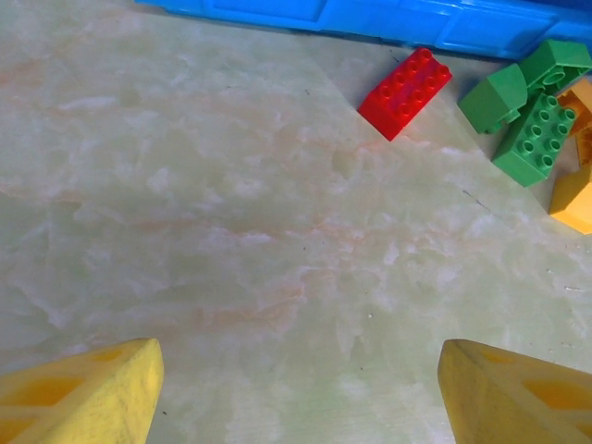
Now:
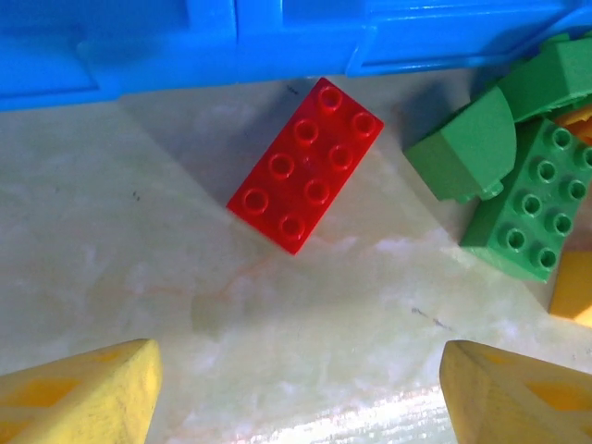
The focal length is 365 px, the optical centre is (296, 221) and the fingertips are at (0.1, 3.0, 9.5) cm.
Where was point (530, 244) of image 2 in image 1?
[536, 153]
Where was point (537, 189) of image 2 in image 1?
[539, 126]
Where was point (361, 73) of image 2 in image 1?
[441, 47]
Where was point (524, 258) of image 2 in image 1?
[533, 159]
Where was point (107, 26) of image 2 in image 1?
out of view
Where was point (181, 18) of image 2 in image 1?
out of view
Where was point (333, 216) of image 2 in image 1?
[417, 127]
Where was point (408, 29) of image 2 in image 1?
[474, 17]
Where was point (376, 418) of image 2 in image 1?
[440, 249]
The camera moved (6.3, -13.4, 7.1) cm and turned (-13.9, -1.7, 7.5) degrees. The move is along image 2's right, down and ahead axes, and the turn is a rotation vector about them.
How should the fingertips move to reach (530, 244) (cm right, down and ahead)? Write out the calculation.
Match in image 1: (536, 153)
Lens distortion: small
Without the rotation = (536, 153) rotated by (13.9, 1.7, -7.5) degrees = (557, 16)
Disparity in y = 16 - 244 = -228 px
Pixels from centre = 16 - 221 = -205 px
Depth = (focal length * move down - pixels from centre * move ahead) / disparity = (365 * (-13.4) - (-205) * 7.1) / (-228) = (-4891 - (-1455.5)) / (-228) = -3435.5 / (-228) = 15.1 cm
Right of the camera ≈ 9.9 cm
Down from the camera ≈ 1.0 cm
From the fingertips = (right, down, depth) - fingertips = (9.9, 1.0, 15.1) - (0.1, 3.0, 9.5) = (9.8, -2.0, 5.6) cm
Would closing now pinch that exact spot? no
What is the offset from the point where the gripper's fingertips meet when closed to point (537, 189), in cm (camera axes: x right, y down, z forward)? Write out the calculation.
Match in image 1: (539, 126)
Lens distortion: small
Without the rotation = (539, 126) rotated by (13.9, 1.7, -7.5) degrees = (561, -18)
Disparity in y = -18 - 189 = -207 px
Pixels from centre = -18 - 221 = -239 px
Depth = (focal length * move down - pixels from centre * move ahead) / disparity = (365 * (-13.4) - (-239) * 7.1) / (-207) = (-4891 - (-1696.9)) / (-207) = -3194.1 / (-207) = 15.4 cm
Right of the camera = (x - centre x) * depth / focal length = (537 - 296) * 15.4 / 365 = 10.2 cm
Down from the camera = (y - centre y) * depth / focal length = (189 - 221) * 15.4 / 365 = -1.4 cm
From the fingertips = (right, down, depth) - fingertips = (10.2, -1.4, 15.4) - (0.1, 3.0, 9.5) = (10.1, -4.4, 5.9) cm
Would closing now pinch that exact spot? no
